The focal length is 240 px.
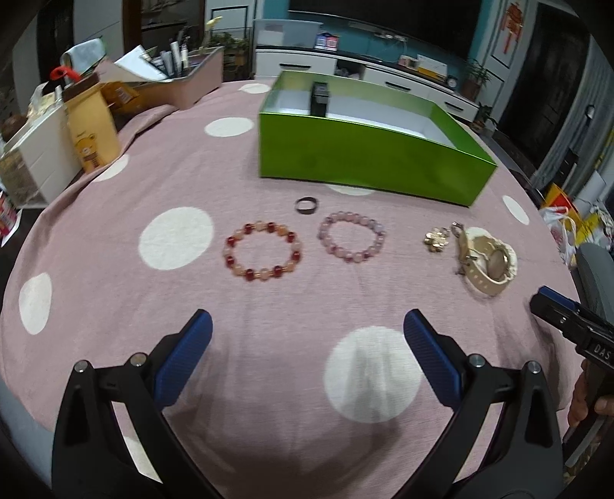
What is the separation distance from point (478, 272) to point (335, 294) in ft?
0.447

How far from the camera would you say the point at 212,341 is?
137 mm

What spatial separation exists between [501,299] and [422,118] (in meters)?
0.339

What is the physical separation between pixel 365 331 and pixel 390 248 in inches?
3.24

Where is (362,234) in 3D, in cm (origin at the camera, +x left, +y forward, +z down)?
(-5.0, 20.9, -0.8)

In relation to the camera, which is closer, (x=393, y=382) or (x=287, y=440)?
(x=287, y=440)

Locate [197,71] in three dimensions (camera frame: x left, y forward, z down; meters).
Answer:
(0.206, 0.322, -0.323)

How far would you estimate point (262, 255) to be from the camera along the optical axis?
18.3 cm

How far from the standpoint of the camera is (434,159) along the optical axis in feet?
0.687

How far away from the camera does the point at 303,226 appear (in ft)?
0.677

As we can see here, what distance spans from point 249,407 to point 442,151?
0.900ft

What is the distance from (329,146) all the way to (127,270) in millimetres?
212

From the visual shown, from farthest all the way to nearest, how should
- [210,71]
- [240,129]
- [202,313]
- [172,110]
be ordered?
[210,71], [172,110], [240,129], [202,313]

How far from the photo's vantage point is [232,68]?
1.322m

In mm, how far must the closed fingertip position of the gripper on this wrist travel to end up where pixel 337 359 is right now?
47

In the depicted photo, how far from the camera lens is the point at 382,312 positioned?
0.165m

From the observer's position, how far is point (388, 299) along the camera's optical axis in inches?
6.78

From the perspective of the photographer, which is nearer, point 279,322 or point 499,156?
point 279,322

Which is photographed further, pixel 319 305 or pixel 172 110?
pixel 172 110

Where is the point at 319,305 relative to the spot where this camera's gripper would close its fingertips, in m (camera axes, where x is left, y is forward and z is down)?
(-0.009, 0.033, 0.010)

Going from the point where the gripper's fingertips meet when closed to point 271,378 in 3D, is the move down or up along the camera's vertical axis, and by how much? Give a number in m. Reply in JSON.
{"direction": "down", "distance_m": 0.050}

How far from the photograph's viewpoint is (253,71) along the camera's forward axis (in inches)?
57.77

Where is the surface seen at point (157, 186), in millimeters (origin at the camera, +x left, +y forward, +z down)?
(163, 216, -62)

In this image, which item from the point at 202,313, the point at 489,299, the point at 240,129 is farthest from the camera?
the point at 240,129

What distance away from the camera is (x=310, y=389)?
0.127m

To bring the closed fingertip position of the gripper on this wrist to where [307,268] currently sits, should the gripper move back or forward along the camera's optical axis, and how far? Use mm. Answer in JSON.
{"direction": "forward", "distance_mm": 51}

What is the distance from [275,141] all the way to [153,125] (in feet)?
0.902
